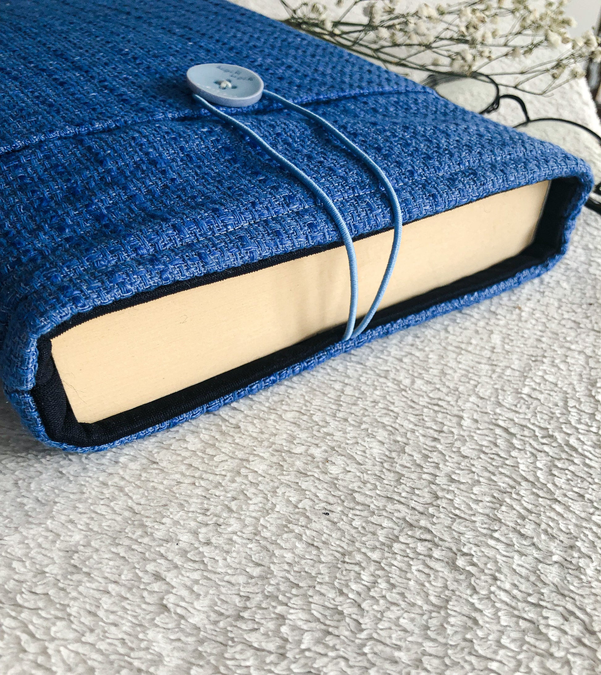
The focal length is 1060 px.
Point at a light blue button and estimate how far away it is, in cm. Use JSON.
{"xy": [225, 84], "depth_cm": 31.2}
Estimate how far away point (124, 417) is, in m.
0.271
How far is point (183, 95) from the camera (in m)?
0.313
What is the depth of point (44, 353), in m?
0.245
